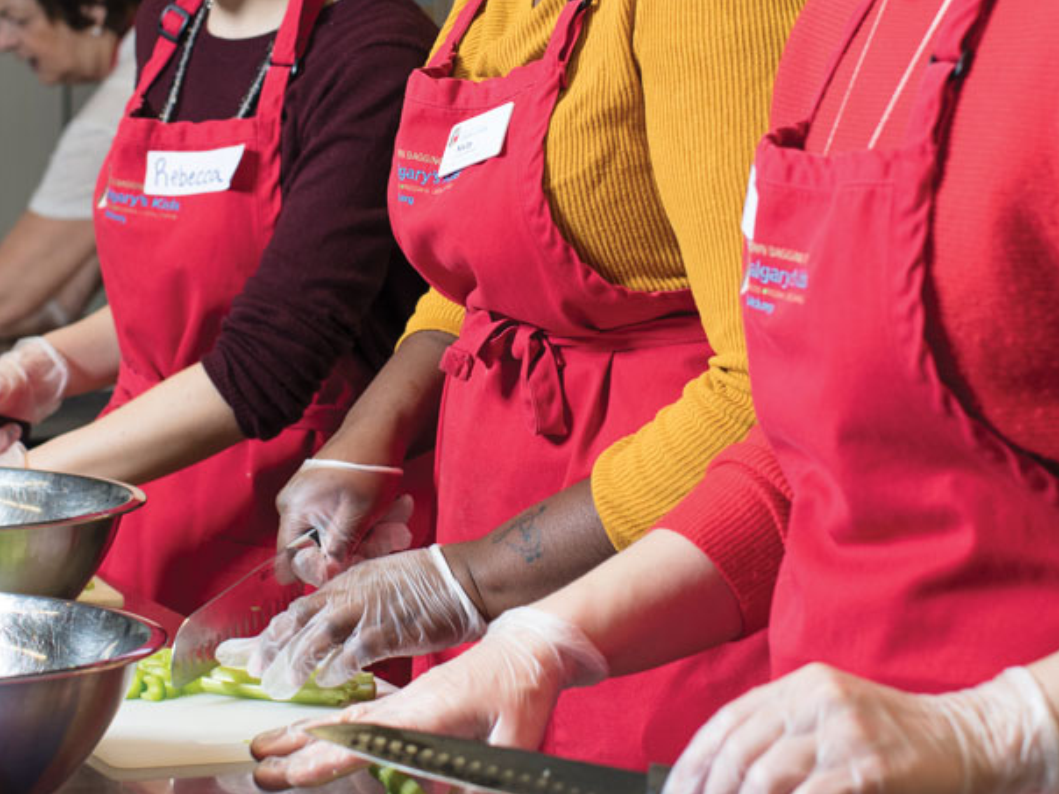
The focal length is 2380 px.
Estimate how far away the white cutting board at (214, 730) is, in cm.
153.4
